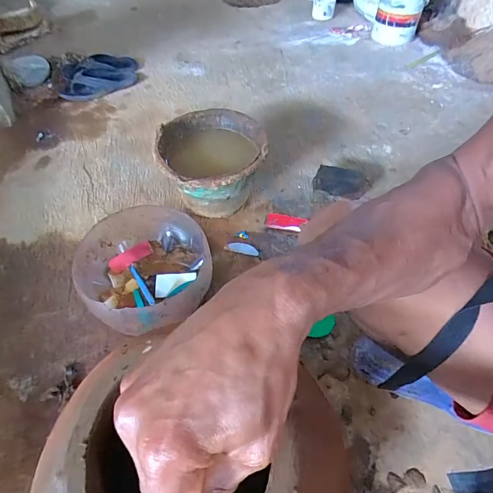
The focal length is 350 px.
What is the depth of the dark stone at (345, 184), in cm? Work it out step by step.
Endpoints: (313, 177), (370, 187)
Physical size ≈ 14.8 cm
Size in pixels = √((370 - 313)² + (187 - 177)²) = 58 px
Depth = focal length · physical size / size in pixels = 350 · 14.8 / 58 = 89.3 cm
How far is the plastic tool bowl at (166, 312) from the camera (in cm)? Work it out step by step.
Endpoints: (71, 270), (212, 270)
Physical size ≈ 27.8 cm
Size in pixels = 212 - 71 = 141 px
Depth = focal length · physical size / size in pixels = 350 · 27.8 / 141 = 69.0 cm
